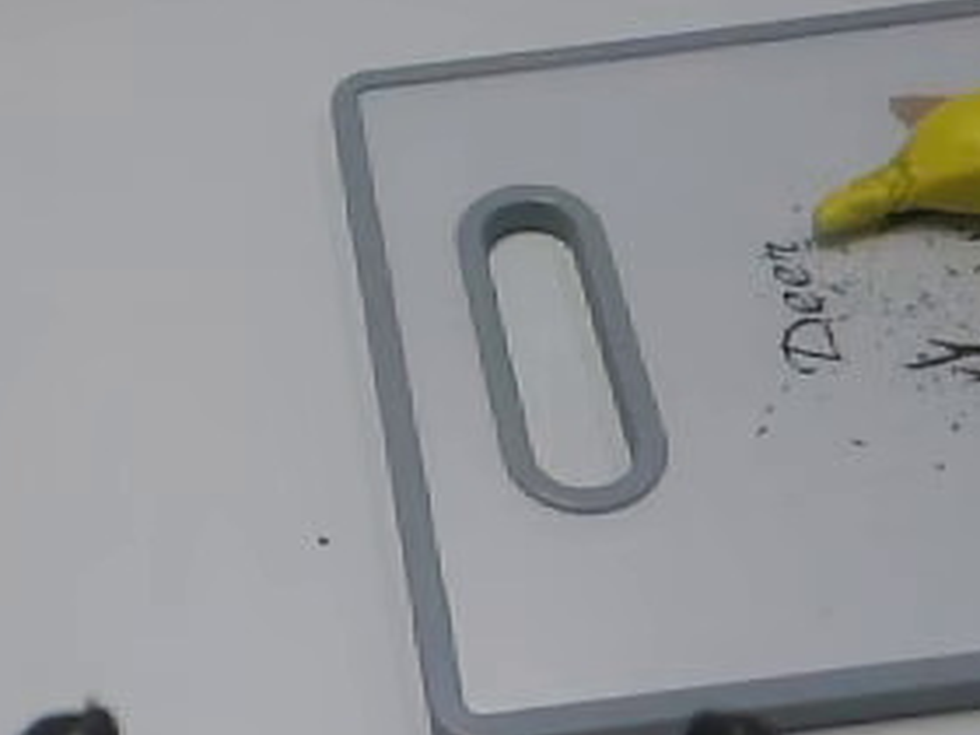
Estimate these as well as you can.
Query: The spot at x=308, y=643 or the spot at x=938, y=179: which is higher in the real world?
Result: The spot at x=938, y=179.
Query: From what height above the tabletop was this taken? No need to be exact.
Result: 34cm.
